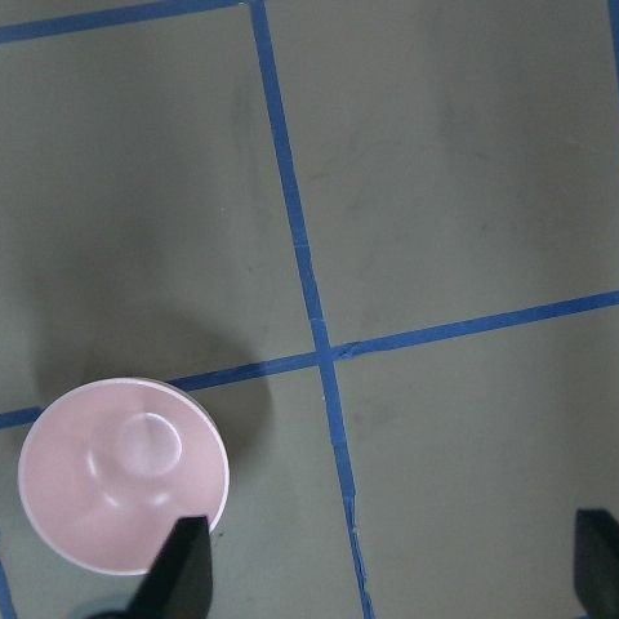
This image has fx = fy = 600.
For the bowl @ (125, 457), what's the left/right correction for the gripper in mm?
Answer:
161 mm left.
Still short of the bowl after the jaws advance 470 mm straight ahead? Write 1 for yes and 0 for no.
Answer:
0
